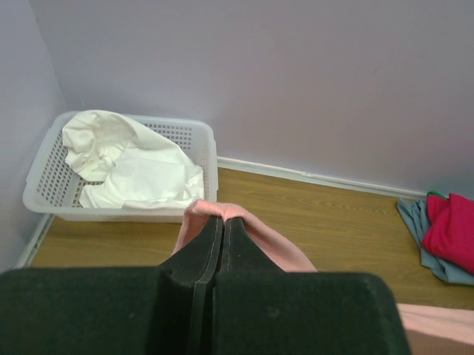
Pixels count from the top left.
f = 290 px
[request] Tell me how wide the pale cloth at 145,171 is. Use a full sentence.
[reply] The physical width of the pale cloth at 145,171 comes out to 27.3 centimeters.
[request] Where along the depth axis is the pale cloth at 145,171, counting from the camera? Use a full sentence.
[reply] The pale cloth at 145,171 lies at roughly 66.9 centimeters from the camera.
